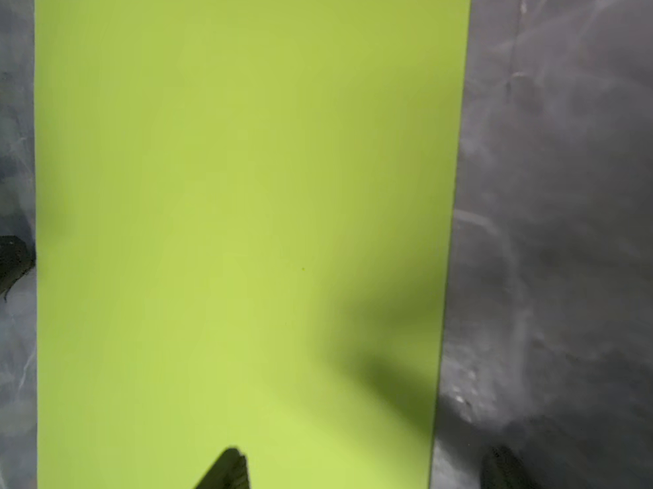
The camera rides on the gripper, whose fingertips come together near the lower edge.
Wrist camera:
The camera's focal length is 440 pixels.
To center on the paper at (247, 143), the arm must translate left.
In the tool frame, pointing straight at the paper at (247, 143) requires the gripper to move up.
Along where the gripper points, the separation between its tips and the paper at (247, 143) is 2.5 inches.
